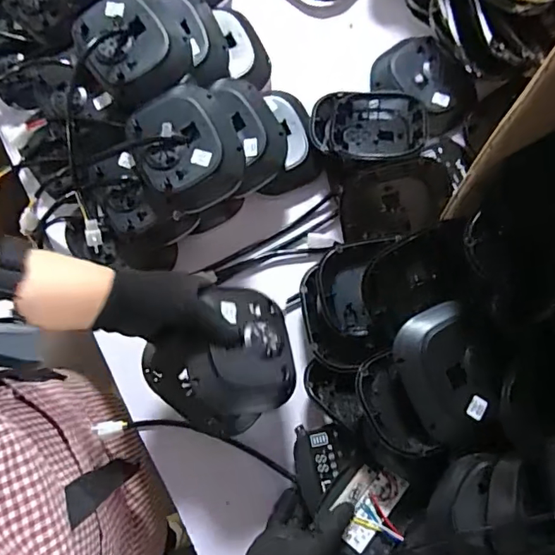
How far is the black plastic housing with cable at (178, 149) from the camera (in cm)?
57.4
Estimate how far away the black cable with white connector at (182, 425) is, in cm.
60.0
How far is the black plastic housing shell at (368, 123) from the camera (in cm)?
62.8
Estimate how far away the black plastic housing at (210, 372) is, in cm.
51.0
